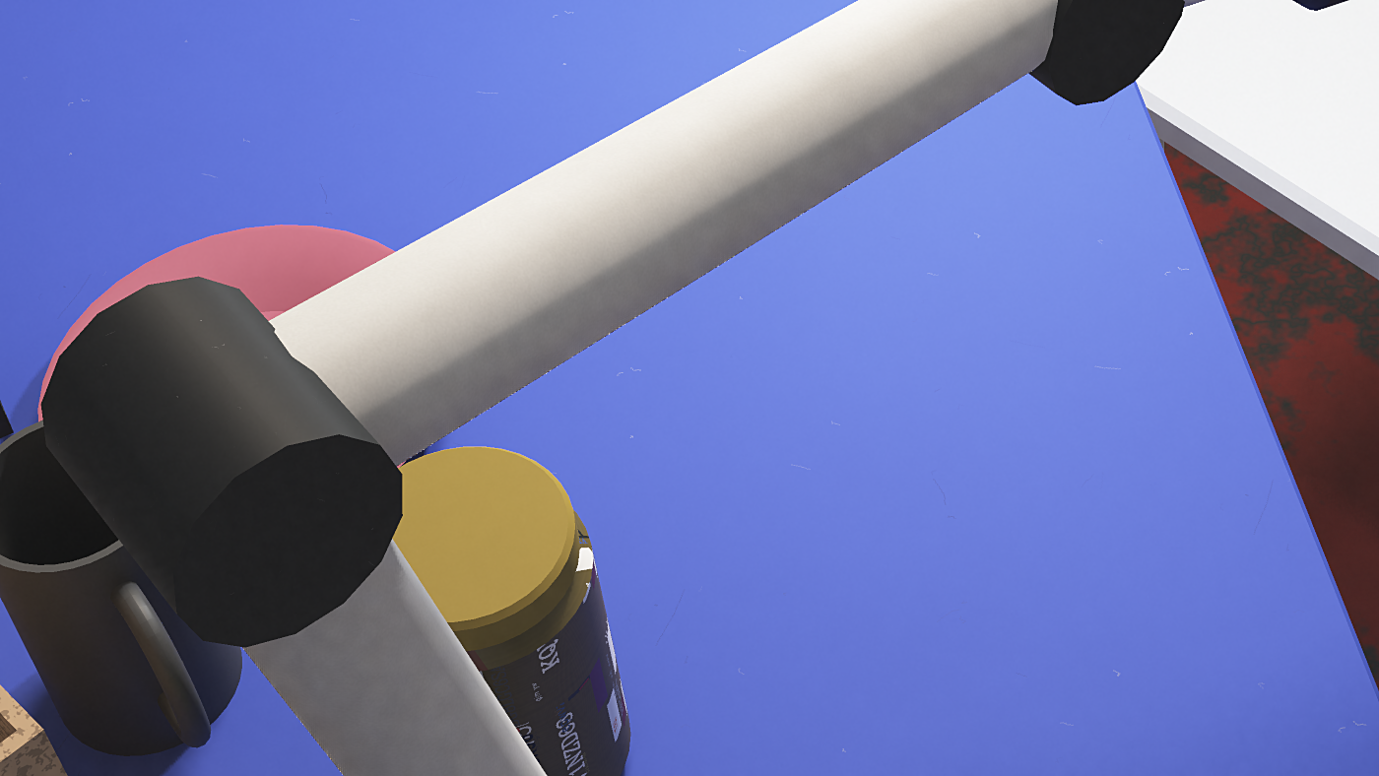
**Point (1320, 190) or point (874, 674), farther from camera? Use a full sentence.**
When point (1320, 190) and point (874, 674) are compared by camera distance, the farther is point (1320, 190).

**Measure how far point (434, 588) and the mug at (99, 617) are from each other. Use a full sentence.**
From point (434, 588) to the mug at (99, 617) it is 13.5 centimetres.

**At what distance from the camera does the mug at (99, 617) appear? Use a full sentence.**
From the lens, the mug at (99, 617) is about 88.3 centimetres away.

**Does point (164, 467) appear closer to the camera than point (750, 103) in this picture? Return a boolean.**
True

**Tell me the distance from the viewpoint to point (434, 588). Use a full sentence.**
Point (434, 588) lies at roughly 82.0 centimetres from the camera.

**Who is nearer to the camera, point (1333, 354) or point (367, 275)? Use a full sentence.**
In the comparison between point (1333, 354) and point (367, 275), the closer to the camera is point (367, 275).

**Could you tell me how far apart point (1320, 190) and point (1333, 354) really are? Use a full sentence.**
Measured point to point, point (1320, 190) and point (1333, 354) are 54.5 centimetres apart.

